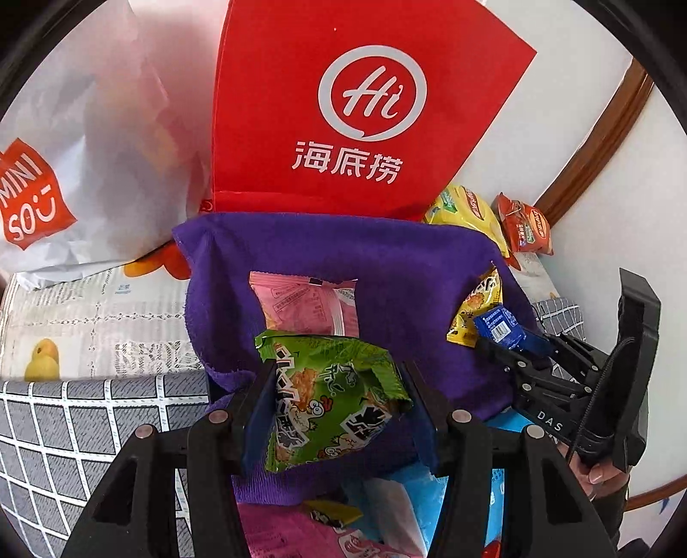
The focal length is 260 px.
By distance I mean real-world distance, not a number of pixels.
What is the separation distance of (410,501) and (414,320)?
162 mm

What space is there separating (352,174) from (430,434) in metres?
0.205

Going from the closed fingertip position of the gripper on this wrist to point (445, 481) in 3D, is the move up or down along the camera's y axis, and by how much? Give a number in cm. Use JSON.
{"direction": "down", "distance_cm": 6.9}

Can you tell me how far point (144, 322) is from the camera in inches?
6.48

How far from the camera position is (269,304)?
15.9 centimetres

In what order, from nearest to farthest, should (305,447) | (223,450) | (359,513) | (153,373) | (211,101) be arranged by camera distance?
(223,450)
(305,447)
(359,513)
(153,373)
(211,101)

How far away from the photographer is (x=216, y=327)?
0.153m

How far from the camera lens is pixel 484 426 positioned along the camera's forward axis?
66mm

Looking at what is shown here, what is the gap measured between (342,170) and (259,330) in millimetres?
147

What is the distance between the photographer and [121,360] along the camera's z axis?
5.60 inches

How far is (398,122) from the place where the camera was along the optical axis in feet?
0.565

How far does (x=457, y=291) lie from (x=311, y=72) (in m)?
0.257

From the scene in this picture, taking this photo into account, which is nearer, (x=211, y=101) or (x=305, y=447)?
(x=305, y=447)

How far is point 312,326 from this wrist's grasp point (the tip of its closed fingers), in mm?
33

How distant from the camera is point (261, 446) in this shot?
0.259 feet

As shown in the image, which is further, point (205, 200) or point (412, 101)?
point (205, 200)

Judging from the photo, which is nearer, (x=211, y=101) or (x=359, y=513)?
(x=359, y=513)

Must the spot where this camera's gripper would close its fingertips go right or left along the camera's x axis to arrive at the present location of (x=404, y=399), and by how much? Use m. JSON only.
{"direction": "right", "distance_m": 0.025}

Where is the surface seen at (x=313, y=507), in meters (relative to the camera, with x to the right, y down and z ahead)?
(-0.015, 0.125, 0.121)

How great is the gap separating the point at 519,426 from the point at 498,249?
23.8cm

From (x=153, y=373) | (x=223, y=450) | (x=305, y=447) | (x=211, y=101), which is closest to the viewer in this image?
(x=223, y=450)

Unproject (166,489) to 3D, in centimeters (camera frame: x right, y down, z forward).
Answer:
(-5.1, 5.7, 5.0)

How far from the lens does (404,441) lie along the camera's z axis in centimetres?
15.1

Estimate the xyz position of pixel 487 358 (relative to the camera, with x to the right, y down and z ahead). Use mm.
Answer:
(123, 50, 192)

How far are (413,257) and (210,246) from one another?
0.678ft

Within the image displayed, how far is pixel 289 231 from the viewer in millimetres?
222

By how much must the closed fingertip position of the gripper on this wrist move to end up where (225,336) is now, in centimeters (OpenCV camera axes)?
(-7.3, -1.0, 2.7)
